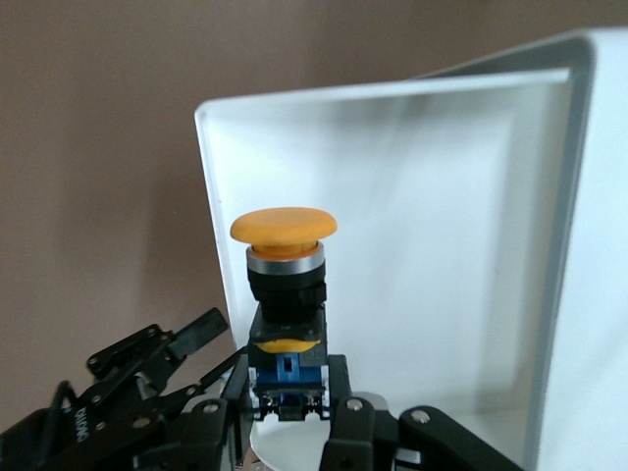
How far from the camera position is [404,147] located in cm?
25.8

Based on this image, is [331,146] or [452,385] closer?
[331,146]

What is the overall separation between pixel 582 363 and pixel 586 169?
0.393ft

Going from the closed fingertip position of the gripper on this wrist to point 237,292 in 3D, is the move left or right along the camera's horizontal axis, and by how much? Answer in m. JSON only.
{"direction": "left", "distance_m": 0.048}

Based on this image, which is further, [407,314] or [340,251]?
[407,314]

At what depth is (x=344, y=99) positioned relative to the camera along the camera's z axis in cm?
24.2

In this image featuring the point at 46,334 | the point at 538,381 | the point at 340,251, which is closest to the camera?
the point at 538,381

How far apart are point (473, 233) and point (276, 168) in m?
0.154

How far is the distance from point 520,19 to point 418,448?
1.562 feet

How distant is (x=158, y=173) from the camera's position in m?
0.437

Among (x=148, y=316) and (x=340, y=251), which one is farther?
(x=148, y=316)

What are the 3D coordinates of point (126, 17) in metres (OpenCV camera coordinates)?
(-0.193, -0.223, 0.381)

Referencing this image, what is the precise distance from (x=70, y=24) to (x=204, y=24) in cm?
13.3

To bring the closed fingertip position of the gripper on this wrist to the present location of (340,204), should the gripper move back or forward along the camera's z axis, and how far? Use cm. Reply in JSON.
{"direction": "forward", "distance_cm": 11.4}

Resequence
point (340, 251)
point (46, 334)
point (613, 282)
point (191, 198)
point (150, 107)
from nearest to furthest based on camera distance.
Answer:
point (613, 282) < point (340, 251) < point (150, 107) < point (191, 198) < point (46, 334)

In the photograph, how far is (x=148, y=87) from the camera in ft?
1.331

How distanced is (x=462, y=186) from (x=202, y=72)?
0.300 m

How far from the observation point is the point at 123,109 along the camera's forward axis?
41.1cm

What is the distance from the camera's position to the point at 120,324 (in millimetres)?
500

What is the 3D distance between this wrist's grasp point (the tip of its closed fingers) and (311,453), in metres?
0.205

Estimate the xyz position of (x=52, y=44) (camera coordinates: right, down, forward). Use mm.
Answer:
(-269, -196, 384)

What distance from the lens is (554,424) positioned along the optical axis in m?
0.240

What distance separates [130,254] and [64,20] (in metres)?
0.257

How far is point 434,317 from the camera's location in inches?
12.41

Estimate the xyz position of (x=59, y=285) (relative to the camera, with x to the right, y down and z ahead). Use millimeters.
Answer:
(-323, 60, 473)

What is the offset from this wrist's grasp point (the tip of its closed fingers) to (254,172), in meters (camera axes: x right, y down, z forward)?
(-0.031, -0.104, 0.097)

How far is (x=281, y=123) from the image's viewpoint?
0.820ft
